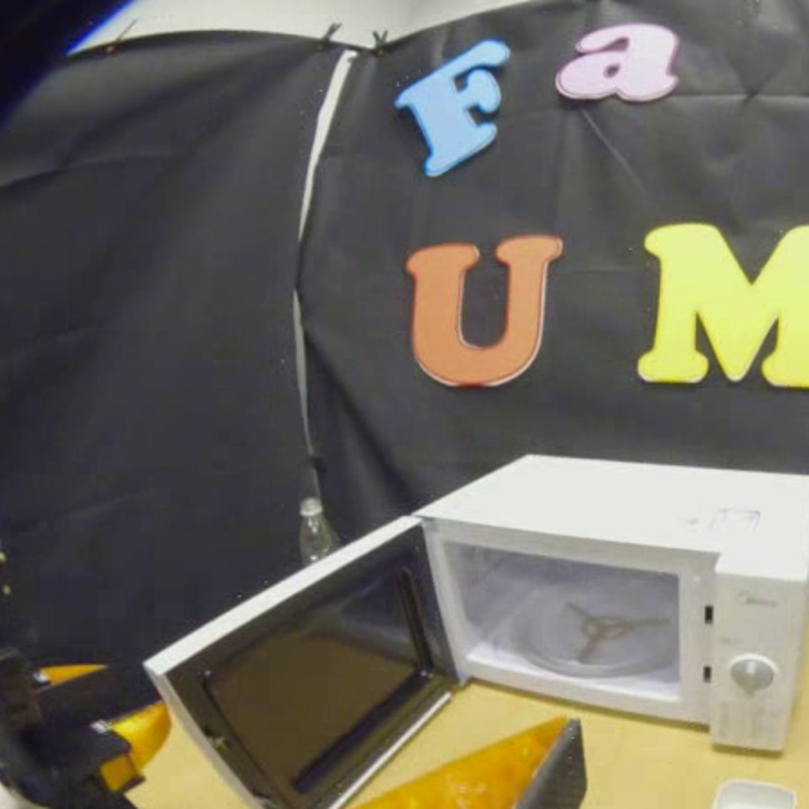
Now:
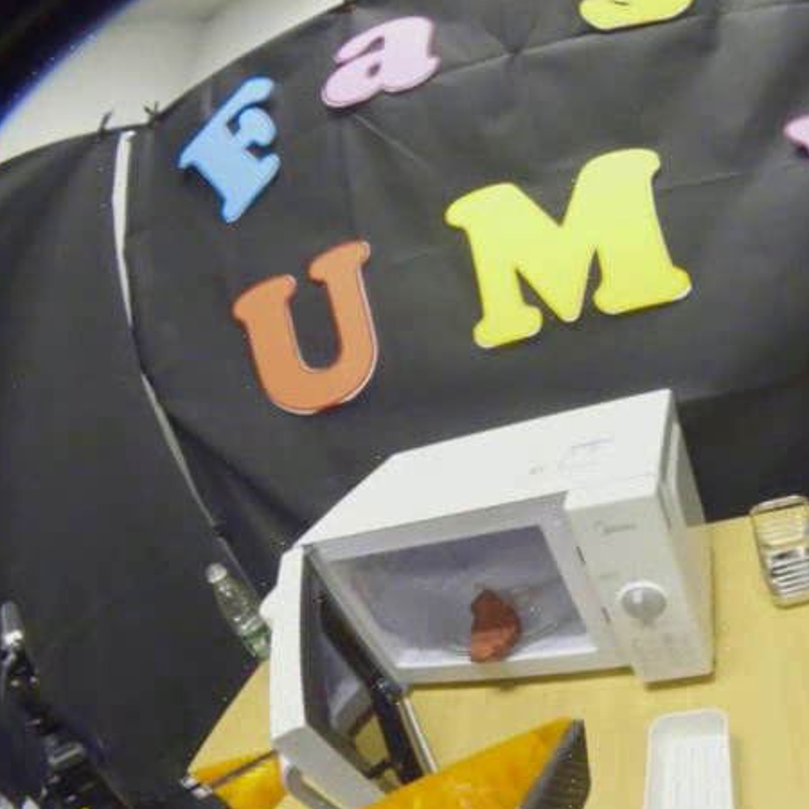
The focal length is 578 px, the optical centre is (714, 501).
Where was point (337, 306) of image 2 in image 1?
[512, 292]
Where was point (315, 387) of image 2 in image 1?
[465, 362]
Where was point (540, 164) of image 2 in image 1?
[747, 216]
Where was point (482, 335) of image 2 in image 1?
[646, 366]
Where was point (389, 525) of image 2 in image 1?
[523, 528]
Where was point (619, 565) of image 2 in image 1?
[744, 634]
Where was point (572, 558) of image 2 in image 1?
[697, 614]
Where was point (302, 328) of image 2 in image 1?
[471, 302]
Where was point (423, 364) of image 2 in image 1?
[579, 375]
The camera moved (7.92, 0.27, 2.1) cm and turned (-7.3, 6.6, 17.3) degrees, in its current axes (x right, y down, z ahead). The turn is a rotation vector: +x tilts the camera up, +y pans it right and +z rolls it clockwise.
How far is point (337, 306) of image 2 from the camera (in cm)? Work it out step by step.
In image 1: (512, 292)
Lens distortion: too large to triangulate
Estimated depth ≈ 81.2 cm
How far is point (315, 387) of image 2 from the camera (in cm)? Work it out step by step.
In image 1: (465, 362)
Lens distortion: too large to triangulate
Estimated depth ≈ 86.3 cm
